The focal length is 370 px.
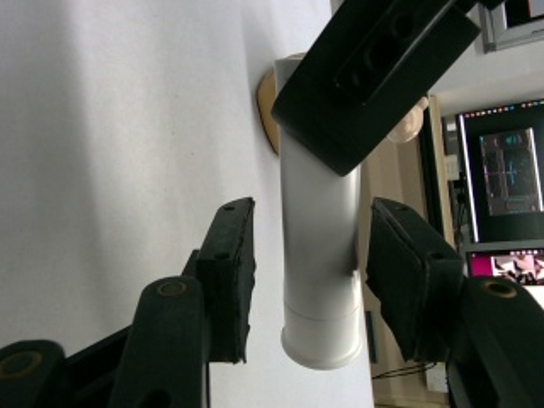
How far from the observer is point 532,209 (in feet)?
5.659

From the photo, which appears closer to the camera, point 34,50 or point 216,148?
point 34,50

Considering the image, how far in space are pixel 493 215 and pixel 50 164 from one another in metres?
2.041

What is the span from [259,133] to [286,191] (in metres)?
0.171

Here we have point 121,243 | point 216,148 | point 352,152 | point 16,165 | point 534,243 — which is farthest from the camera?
point 534,243

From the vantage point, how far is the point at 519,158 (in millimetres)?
1742

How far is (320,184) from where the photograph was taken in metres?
0.080

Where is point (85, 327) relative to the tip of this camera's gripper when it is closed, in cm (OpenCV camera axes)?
(-7.2, 3.1, 0.8)

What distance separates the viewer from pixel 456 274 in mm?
68

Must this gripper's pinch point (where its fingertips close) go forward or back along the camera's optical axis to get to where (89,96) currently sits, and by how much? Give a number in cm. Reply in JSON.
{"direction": "forward", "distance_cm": 1.9}

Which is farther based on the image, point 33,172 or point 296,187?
point 33,172

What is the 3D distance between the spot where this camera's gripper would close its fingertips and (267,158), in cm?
15.3

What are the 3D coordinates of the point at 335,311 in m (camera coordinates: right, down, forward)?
(0.016, 0.028, 0.094)

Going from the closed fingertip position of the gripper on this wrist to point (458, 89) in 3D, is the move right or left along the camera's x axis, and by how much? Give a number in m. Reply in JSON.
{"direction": "right", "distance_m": 0.805}

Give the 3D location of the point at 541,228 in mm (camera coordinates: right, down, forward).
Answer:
(1288, 117, 1717)

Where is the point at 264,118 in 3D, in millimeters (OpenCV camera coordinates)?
(-5, -58, 250)

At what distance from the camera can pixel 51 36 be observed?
0.120 metres

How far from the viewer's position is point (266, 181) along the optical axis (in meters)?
0.252

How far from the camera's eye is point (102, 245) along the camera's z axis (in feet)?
0.425

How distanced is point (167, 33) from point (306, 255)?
13.7 cm

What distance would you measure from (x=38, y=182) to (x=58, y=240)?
0.73 inches

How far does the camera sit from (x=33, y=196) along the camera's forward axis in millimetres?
109

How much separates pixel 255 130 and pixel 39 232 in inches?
6.22

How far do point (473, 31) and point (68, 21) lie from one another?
0.126 meters

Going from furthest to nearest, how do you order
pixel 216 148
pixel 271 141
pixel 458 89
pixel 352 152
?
pixel 458 89, pixel 271 141, pixel 216 148, pixel 352 152

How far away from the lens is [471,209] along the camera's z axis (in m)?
1.796
